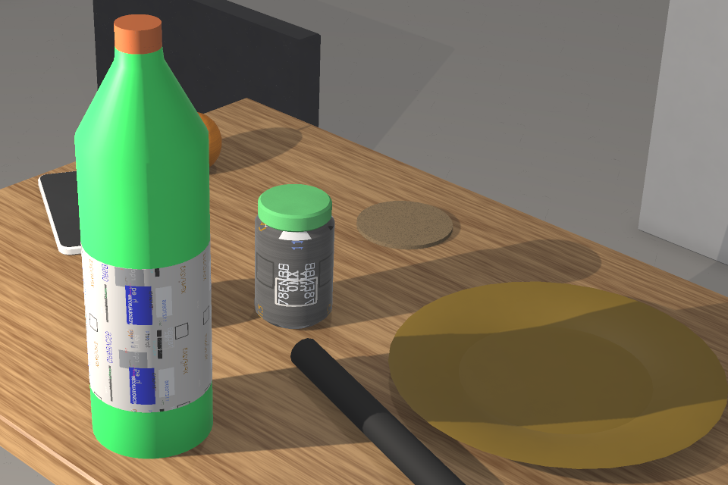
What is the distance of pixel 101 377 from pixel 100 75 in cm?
239.0

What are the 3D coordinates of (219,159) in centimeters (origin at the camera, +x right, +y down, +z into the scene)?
(-14.5, -8.3, 149.8)

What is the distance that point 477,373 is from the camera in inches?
45.89

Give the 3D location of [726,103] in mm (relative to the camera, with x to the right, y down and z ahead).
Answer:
(694, -267, 2866)

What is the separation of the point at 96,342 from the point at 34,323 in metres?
0.200

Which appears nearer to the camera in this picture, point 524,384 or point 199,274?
point 199,274

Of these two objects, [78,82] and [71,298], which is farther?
[78,82]

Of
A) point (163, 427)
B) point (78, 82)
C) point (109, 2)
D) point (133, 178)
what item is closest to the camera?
point (133, 178)

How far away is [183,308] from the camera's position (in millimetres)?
1014

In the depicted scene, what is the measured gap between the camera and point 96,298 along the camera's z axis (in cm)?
101.3

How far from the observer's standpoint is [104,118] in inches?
37.65

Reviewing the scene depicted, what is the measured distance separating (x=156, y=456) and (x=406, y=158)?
235.7 centimetres

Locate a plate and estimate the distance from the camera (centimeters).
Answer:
(558, 375), 116.8 centimeters

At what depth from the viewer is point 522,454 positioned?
1.060 meters

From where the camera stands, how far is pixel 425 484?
102.0 cm

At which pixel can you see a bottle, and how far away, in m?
(145, 252), 0.982 m

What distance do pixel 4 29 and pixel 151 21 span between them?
3185mm

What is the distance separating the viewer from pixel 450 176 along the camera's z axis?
10.859ft

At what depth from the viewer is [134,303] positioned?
3.282 feet
